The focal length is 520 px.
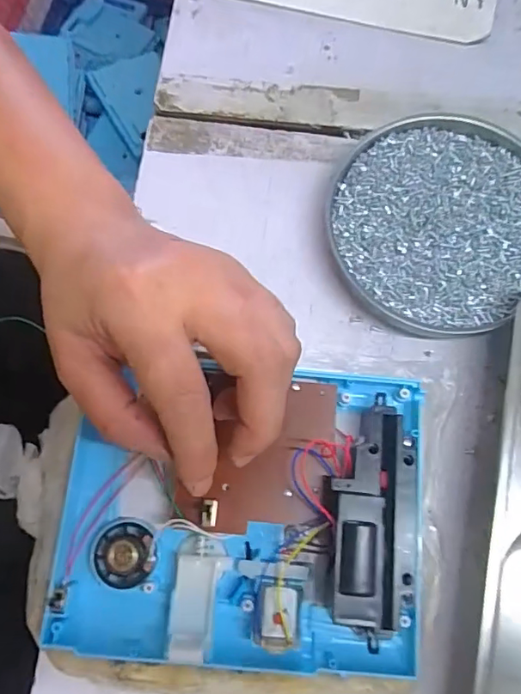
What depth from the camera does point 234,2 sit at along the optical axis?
36.8cm

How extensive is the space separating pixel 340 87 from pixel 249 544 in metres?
0.293

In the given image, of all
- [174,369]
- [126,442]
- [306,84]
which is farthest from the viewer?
[306,84]

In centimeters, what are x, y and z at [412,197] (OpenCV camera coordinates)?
(9.3, -9.1, 31.4)

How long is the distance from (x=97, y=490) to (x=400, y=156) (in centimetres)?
25.5

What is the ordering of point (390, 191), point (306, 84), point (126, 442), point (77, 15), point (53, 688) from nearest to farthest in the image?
1. point (126, 442)
2. point (53, 688)
3. point (390, 191)
4. point (306, 84)
5. point (77, 15)

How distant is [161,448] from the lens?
0.205m

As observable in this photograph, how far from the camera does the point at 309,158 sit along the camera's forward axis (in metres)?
0.339

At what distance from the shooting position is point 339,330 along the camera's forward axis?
30.3cm

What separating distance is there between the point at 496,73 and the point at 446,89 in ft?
0.121

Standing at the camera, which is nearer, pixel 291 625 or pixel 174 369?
pixel 174 369

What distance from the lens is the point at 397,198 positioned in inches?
12.29

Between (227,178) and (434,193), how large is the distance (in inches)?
5.16

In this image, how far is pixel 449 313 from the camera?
0.949 ft

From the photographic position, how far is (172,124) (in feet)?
1.134

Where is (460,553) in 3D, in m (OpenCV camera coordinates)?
(0.106, 0.109, 0.267)

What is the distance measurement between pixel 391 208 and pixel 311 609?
225 mm

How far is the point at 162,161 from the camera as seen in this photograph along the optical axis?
34.3 cm

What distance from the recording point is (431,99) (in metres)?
0.342

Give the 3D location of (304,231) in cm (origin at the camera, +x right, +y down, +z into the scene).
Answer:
(2.9, -7.3, 32.8)

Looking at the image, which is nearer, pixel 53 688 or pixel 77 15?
pixel 53 688

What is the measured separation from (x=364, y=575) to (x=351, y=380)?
9.0 cm

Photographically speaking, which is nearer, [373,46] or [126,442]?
[126,442]
